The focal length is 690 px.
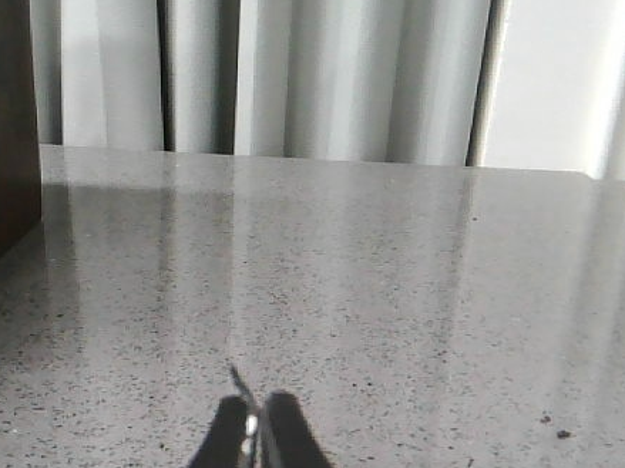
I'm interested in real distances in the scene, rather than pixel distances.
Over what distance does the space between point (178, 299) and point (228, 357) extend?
0.236ft

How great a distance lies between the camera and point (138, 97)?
73.0 centimetres

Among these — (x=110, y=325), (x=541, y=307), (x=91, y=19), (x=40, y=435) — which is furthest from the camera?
(x=91, y=19)

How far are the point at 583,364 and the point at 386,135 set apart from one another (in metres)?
0.453

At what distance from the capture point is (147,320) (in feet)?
1.212

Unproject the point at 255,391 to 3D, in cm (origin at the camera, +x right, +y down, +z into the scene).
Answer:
(-2.6, 7.2, 31.2)

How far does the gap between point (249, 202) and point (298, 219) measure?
5.8 centimetres

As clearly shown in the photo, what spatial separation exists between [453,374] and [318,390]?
0.225 feet

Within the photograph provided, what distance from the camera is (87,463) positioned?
256 mm

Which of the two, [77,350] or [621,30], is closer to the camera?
[77,350]

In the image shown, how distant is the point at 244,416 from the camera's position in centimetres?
10.6

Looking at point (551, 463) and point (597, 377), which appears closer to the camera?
point (551, 463)

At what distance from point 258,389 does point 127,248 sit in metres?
0.195

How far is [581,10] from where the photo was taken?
2.352ft

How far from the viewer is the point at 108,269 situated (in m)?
0.432

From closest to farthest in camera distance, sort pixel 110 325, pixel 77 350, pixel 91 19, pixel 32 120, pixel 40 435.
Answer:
pixel 40 435, pixel 77 350, pixel 110 325, pixel 32 120, pixel 91 19

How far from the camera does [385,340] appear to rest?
36.8 cm

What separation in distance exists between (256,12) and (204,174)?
0.561ft

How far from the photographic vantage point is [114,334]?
35.2 centimetres

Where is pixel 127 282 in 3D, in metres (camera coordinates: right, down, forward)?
(-0.112, 0.029, 0.415)

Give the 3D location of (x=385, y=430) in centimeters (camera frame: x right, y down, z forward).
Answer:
(3.0, 8.2, 29.1)

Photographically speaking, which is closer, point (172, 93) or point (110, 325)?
point (110, 325)

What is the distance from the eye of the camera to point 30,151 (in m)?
0.475
